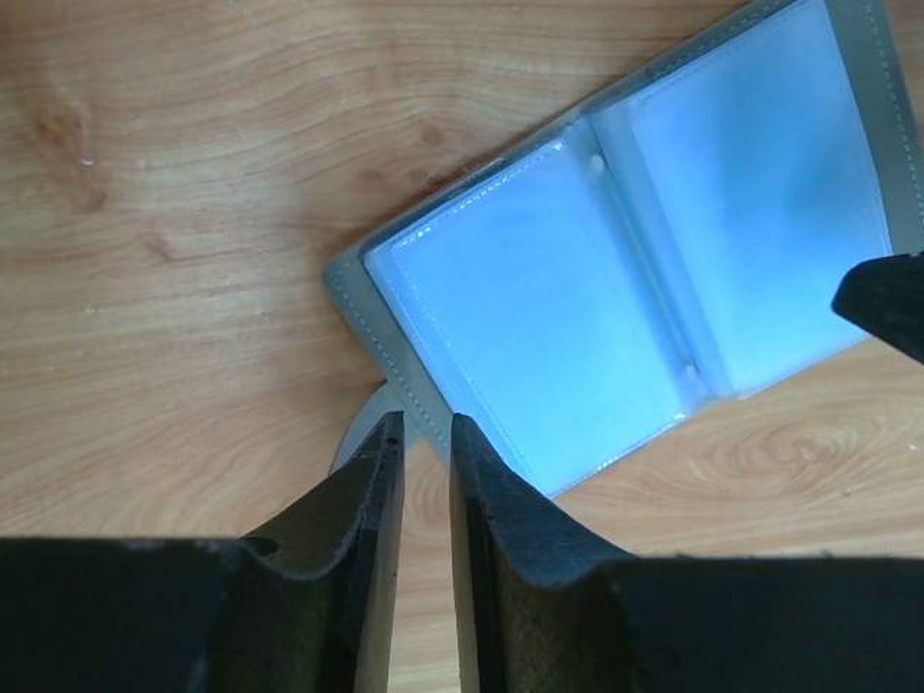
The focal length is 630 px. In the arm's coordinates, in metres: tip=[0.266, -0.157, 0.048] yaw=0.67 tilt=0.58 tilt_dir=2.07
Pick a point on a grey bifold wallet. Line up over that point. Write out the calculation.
Grey bifold wallet: pixel (592, 295)
Where the gripper would land: (414, 382)
Offset right in the image ≈ 0.051 m
Offset up in the image ≈ 0.024 m
Image right, in the arm's axes = (cos(yaw), sin(yaw)) = (cos(0.67), sin(0.67)) = (0.784, 0.621)
Image up, in the arm's axes = (-sin(yaw), cos(yaw)) = (-0.621, 0.784)
Move = offset right · image right + offset up · image up = 0.051 · (0.784, 0.621) + 0.024 · (-0.621, 0.784) = (0.025, 0.050) m
New position = tip + move = (0.266, -0.157) + (0.025, 0.050) = (0.291, -0.107) m
Distance to move = √(0.025² + 0.050²) = 0.056 m
Lined up before moving (within 0.02 m)? 0.056 ≥ 0.02, so no
